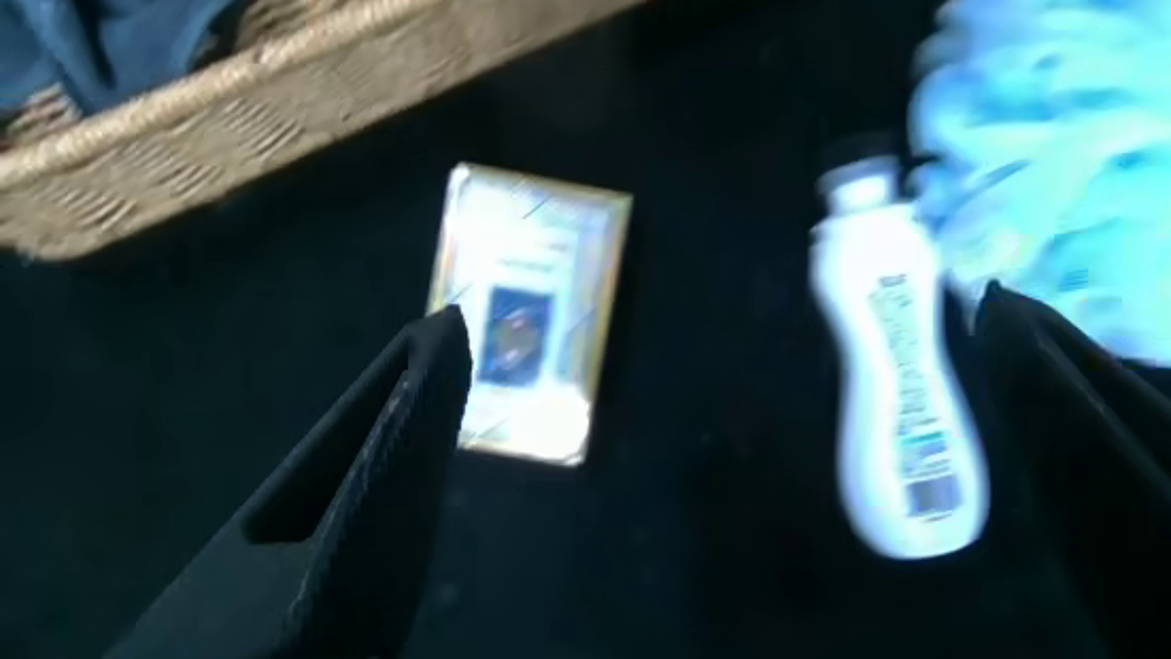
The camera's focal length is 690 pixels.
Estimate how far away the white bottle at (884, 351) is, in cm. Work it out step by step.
Physical size ≈ 13.7 cm
Endpoints: (843, 166), (930, 556)
Apparent size = √((930 - 843)² + (556 - 166)²) = 400 px
Depth = focal length · physical size / apparent size = 690 · 13.7 / 400 = 23.6 cm
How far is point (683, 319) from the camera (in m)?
0.261
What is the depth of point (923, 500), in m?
0.233
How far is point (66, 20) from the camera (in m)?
0.208
